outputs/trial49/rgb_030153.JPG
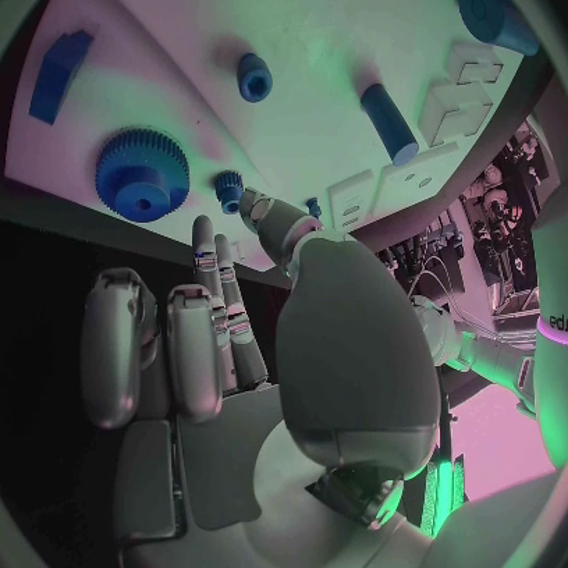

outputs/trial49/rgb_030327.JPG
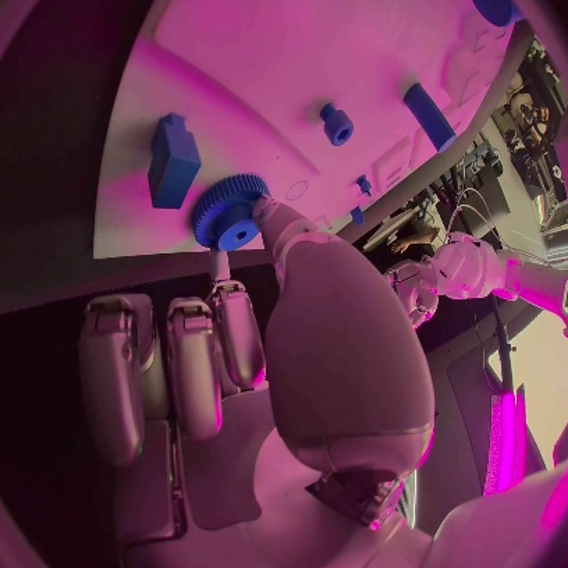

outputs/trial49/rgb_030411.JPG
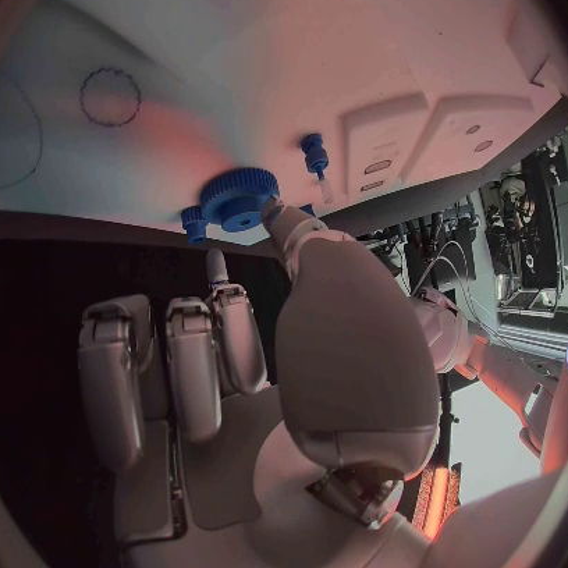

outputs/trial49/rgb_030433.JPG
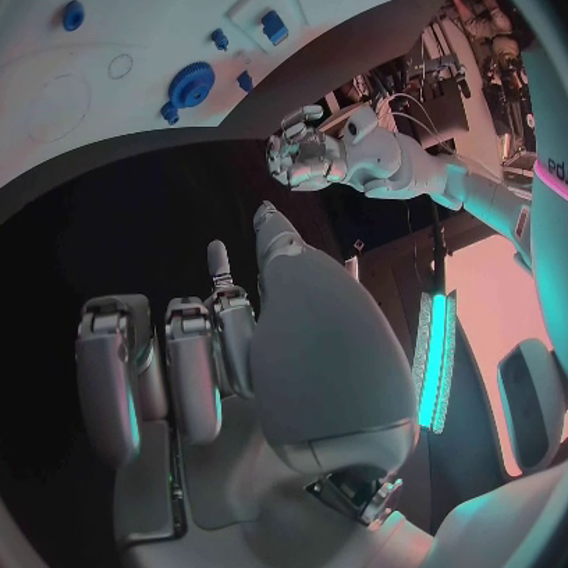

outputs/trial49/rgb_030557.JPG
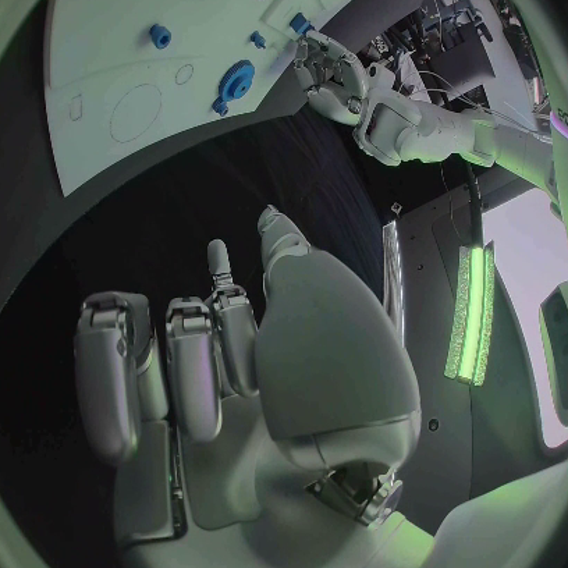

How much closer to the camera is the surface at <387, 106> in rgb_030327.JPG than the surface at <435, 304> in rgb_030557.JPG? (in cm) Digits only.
141.2
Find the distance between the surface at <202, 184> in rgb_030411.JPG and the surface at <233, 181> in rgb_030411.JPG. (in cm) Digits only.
2.2
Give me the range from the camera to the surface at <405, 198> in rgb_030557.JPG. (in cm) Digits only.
257.3
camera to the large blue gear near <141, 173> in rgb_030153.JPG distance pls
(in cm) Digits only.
7.9
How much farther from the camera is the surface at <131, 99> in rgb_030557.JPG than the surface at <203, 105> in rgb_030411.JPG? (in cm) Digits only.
4.8
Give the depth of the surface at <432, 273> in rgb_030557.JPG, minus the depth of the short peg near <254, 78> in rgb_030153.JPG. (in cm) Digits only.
166.4
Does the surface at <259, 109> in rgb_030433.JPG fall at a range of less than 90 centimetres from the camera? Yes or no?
Yes
